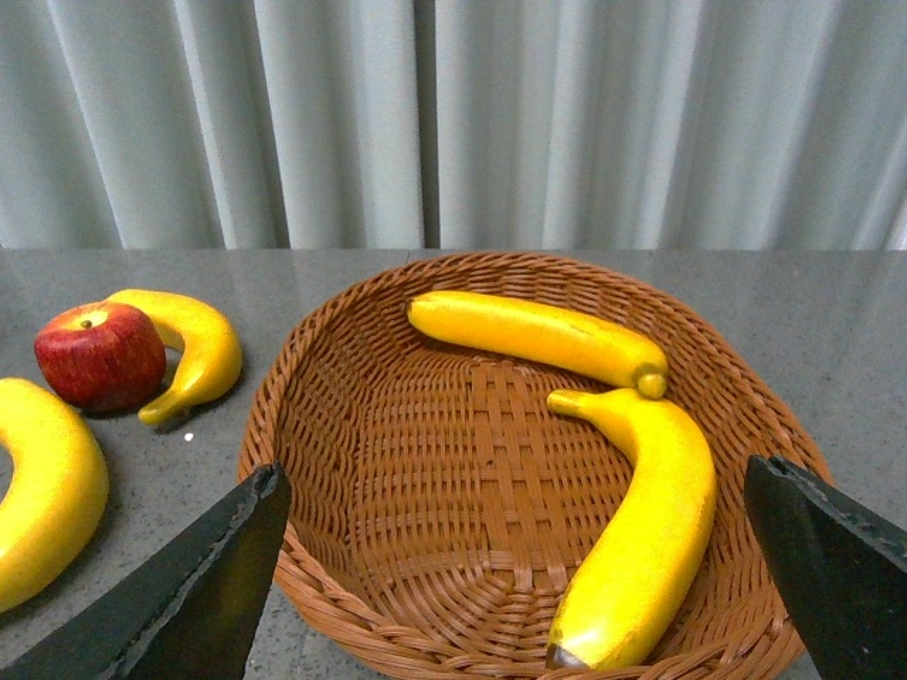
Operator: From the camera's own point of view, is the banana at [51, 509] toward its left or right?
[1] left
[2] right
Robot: 1
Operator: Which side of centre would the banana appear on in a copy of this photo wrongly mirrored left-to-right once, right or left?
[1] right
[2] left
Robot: 1
